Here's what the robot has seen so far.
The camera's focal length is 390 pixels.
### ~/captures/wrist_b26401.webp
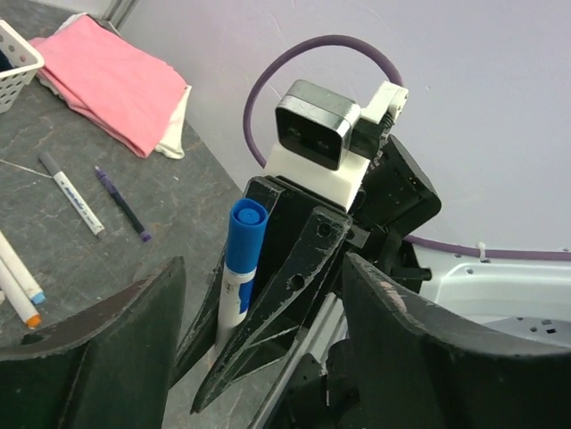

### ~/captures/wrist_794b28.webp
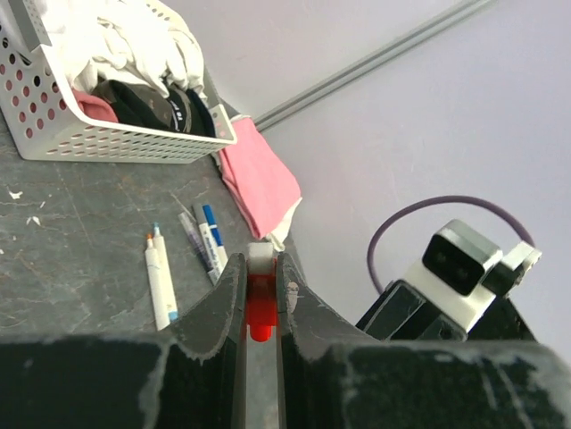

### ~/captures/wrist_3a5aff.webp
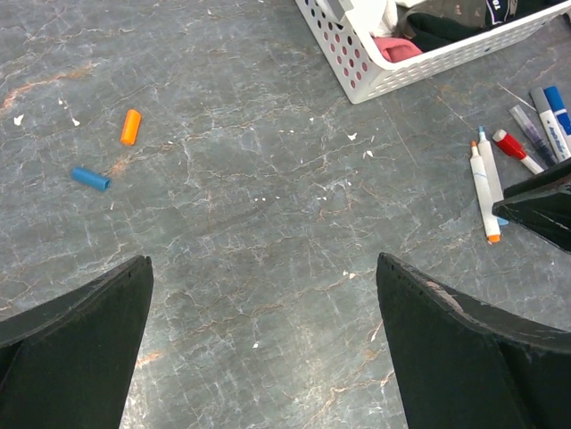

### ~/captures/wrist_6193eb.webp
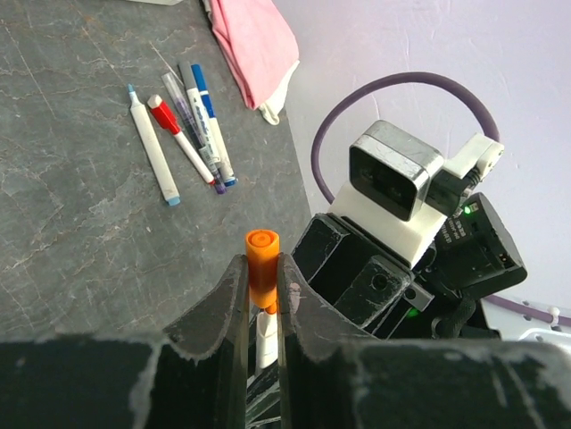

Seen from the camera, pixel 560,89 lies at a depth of sixty-four centimetres.
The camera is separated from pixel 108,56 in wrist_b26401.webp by sixty-one centimetres.
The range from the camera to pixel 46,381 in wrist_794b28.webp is three centimetres.
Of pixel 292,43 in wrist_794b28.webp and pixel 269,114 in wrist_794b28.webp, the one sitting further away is pixel 269,114 in wrist_794b28.webp.
